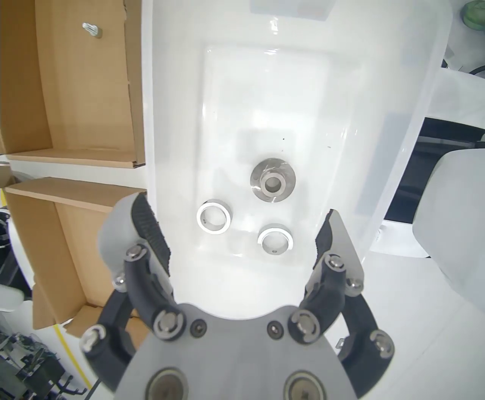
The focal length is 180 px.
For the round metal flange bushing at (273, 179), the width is 54 mm.
